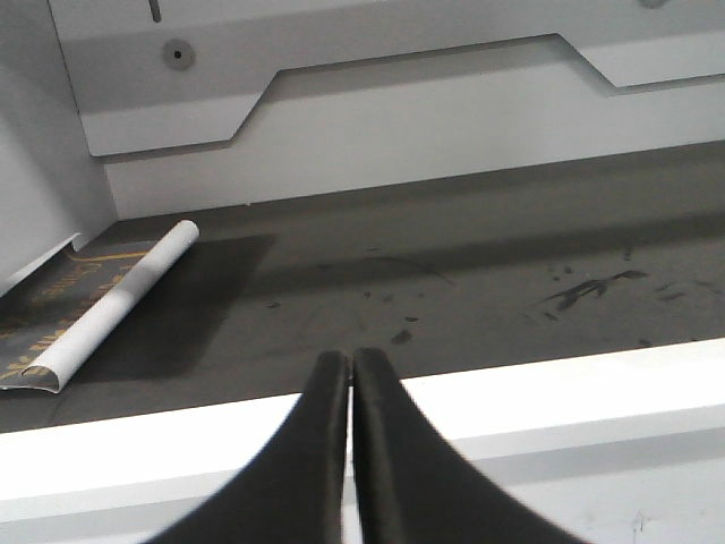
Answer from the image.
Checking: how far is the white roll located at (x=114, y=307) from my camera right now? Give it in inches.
23.6
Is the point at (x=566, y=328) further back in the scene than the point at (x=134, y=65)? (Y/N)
N
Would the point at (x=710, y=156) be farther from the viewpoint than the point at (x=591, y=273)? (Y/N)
Y
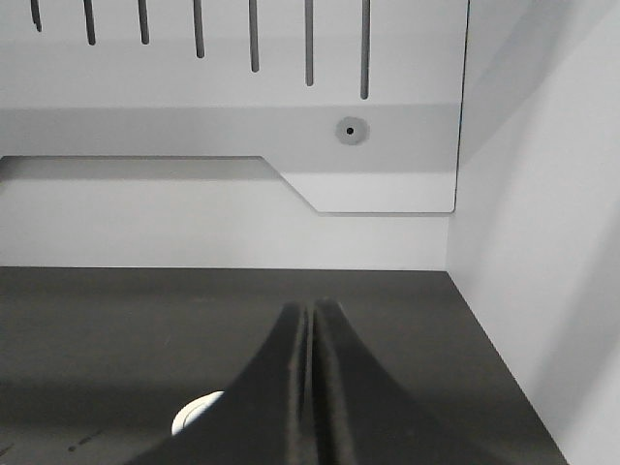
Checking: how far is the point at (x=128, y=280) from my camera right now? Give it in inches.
37.0
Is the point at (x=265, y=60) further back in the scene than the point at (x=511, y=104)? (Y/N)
Y
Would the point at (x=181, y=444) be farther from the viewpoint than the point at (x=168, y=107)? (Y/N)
N
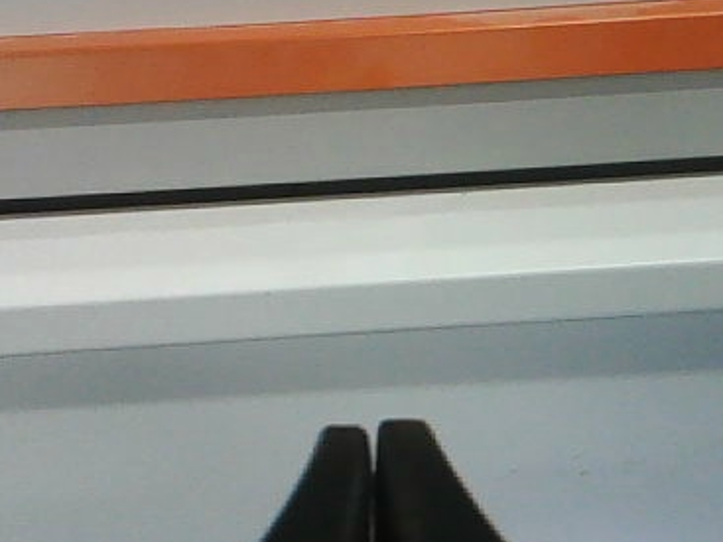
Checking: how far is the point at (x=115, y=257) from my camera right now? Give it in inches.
13.9
